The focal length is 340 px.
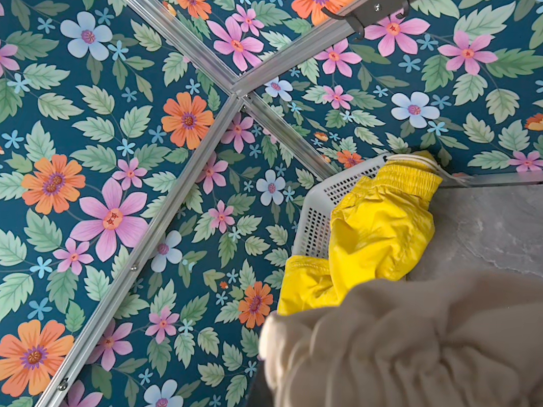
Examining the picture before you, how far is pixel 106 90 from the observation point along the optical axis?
0.69 meters

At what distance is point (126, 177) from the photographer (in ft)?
2.33

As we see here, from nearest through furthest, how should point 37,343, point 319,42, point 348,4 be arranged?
point 348,4, point 319,42, point 37,343

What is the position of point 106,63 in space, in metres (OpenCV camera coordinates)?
(-0.331, -0.268, 0.688)

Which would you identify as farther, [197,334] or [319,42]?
[197,334]

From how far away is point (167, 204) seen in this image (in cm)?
72.8

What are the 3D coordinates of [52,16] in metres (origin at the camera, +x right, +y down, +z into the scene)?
(-0.411, -0.332, 0.638)

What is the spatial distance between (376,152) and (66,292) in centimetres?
69.0

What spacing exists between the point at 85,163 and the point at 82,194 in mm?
58

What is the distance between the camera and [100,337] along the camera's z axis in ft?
2.28

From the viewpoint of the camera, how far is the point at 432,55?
503mm

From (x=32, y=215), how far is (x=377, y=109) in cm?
66.8

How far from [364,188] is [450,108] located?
226 mm

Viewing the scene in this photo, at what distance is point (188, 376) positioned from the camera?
2.590 feet

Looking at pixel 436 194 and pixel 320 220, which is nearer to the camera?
pixel 436 194

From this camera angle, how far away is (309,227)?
2.765ft

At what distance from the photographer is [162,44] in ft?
2.44

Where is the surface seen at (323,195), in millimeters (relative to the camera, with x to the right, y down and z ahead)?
(136, -21, 866)

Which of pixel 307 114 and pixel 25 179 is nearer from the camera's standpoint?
pixel 25 179

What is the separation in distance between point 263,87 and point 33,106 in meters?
0.45

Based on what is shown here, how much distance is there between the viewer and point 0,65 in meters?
0.60

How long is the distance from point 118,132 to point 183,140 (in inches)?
5.32

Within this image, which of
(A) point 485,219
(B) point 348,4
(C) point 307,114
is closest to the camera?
(B) point 348,4
